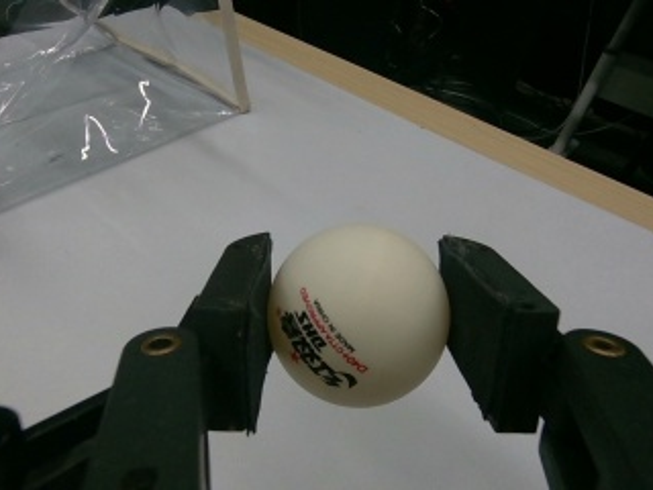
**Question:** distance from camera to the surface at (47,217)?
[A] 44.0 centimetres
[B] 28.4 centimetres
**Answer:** [B] 28.4 centimetres

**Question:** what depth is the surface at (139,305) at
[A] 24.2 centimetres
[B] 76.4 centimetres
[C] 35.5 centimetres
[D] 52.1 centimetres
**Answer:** [A] 24.2 centimetres

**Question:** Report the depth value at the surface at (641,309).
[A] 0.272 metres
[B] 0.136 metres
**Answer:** [A] 0.272 metres

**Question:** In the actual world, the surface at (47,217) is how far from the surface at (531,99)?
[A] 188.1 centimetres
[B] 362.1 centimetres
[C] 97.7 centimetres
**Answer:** [A] 188.1 centimetres

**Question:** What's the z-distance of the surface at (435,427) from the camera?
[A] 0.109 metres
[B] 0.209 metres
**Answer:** [B] 0.209 metres

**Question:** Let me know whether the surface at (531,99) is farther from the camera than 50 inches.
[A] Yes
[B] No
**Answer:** [A] Yes

